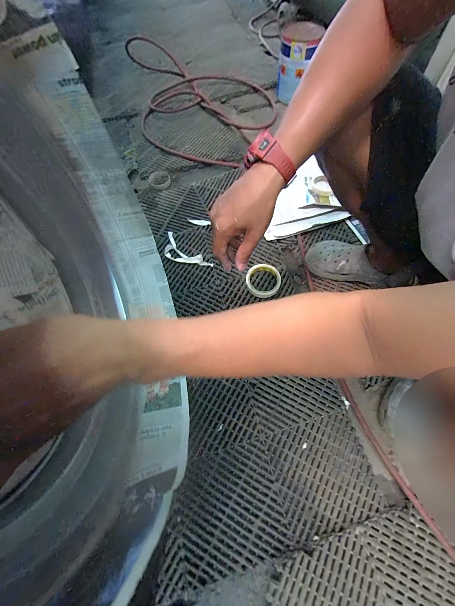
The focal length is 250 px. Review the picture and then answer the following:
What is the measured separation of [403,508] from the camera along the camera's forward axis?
0.43 meters

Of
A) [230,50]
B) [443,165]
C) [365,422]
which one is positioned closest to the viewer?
[443,165]

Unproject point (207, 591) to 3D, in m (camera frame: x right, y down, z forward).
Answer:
(-0.032, 0.512, 0.414)

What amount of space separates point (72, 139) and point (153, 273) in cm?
22.2

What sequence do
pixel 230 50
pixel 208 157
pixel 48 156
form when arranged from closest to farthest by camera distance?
1. pixel 48 156
2. pixel 208 157
3. pixel 230 50

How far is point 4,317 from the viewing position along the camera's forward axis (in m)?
0.29

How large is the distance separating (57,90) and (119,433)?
17.40 inches

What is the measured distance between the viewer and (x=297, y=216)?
2.499 feet

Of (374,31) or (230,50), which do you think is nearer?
(374,31)

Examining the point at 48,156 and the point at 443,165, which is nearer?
the point at 443,165

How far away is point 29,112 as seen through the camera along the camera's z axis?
0.33 meters

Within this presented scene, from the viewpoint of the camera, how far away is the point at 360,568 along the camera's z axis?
0.39 metres

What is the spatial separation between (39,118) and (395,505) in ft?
2.76

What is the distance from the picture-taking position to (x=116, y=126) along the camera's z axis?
111.0 cm

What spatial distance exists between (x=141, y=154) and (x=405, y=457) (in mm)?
1265

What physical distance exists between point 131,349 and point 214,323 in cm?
7.3

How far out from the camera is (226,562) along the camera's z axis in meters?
0.43

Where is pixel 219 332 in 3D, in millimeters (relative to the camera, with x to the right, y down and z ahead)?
(-5, 28, 222)

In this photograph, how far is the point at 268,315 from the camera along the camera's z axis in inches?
9.22

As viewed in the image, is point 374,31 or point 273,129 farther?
point 273,129

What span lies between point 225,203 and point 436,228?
280 mm

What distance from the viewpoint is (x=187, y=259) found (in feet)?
2.36

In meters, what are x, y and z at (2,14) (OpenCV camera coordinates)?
(-0.203, -0.262, 0.256)
